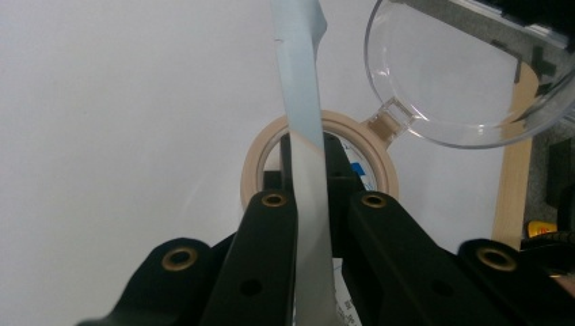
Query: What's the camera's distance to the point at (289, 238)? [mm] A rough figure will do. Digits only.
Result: 65
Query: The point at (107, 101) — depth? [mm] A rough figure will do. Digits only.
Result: 237
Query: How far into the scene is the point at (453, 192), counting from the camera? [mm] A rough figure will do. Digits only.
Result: 265
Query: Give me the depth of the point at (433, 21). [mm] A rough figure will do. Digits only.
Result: 331
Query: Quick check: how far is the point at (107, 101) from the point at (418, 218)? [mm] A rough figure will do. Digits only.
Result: 276
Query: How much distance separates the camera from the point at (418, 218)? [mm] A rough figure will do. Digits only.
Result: 251
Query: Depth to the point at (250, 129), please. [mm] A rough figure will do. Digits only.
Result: 250
